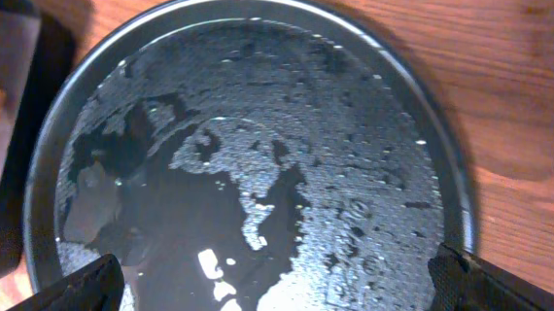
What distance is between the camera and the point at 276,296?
237mm

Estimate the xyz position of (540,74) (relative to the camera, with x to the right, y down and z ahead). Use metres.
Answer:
(0.174, -0.053, 0.211)

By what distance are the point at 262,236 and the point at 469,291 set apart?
0.175 metres

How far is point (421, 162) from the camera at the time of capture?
22.0 centimetres

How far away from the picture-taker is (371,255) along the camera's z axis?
0.738 feet

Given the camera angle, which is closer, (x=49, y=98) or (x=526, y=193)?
(x=526, y=193)

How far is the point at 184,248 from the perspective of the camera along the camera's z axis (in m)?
0.254

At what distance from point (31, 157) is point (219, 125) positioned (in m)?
0.168

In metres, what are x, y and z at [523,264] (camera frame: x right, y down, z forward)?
(0.161, 0.071, 0.208)

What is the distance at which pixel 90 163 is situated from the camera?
10.91 inches

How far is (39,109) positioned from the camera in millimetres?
262

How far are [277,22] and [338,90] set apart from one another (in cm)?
7.1

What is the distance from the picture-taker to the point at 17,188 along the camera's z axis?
0.265m

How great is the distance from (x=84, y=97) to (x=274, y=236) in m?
0.204

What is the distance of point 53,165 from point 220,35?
18.8 centimetres

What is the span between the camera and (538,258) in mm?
206

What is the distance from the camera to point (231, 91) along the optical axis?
25.3 cm

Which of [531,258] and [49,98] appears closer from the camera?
[531,258]

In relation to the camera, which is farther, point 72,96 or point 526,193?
point 72,96

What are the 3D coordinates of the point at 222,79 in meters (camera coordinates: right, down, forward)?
(-0.045, -0.062, 0.255)
